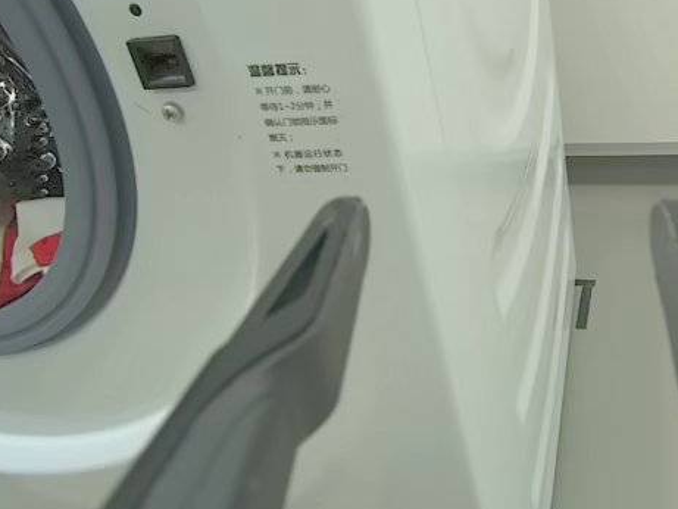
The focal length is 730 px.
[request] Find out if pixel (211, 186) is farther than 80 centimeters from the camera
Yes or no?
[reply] No
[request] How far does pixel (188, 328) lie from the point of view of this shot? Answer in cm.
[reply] 40.4 centimeters
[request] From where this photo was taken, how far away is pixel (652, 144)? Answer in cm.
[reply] 91.4 centimeters
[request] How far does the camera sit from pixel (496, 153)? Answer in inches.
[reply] 17.0 inches
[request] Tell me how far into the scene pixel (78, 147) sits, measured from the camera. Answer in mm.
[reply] 343 millimeters
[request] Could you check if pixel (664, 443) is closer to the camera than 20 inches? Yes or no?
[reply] No
